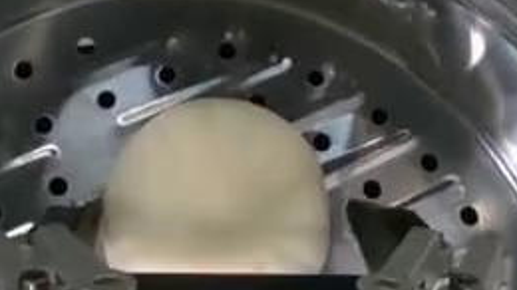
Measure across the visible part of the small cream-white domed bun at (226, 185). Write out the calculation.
True size ~ 7.0 cm
Edge pixels: (106, 185), (325, 185)
Size in the image = 325 - 106 = 219 px
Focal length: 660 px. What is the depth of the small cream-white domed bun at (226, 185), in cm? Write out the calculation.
Distance = focal length * true size / size in the image = 660 * 7.0 / 219 = 21.1 cm
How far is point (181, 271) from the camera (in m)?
0.210
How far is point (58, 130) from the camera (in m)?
0.240
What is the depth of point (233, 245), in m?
0.202
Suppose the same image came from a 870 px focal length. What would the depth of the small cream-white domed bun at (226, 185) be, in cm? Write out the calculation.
Distance = focal length * true size / size in the image = 870 * 7.0 / 219 = 27.8 cm
